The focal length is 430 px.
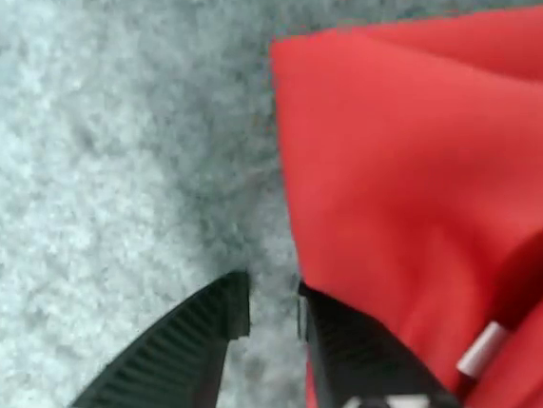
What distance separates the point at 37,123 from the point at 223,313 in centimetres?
6.0

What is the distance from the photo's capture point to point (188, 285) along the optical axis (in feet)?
0.381

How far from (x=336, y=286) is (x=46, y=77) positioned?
0.258 feet

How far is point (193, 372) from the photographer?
0.087 metres

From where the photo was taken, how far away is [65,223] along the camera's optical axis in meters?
0.107

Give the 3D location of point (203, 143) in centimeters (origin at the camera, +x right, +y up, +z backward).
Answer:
(-1.5, 1.4, -9.7)

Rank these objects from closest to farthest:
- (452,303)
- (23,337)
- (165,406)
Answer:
(165,406) < (452,303) < (23,337)

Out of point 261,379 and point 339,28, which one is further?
point 261,379

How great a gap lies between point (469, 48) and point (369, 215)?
37 mm

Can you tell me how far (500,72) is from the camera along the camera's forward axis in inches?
3.20

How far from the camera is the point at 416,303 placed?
0.103 meters

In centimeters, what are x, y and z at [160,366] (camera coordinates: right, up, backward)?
(-2.3, -3.3, -8.8)

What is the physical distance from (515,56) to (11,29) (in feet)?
0.322

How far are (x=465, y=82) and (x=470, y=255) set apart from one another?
0.038 m

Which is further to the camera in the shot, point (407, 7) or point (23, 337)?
point (23, 337)

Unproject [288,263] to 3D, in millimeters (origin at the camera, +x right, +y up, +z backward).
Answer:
(5, -16, -113)

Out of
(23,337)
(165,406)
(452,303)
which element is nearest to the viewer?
(165,406)

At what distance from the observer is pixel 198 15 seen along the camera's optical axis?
8.5cm

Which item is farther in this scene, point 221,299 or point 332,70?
point 221,299

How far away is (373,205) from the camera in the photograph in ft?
0.302

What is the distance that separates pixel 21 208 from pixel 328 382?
3.22 inches

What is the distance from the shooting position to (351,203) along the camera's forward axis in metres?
0.092

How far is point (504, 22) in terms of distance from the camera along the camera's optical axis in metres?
0.082
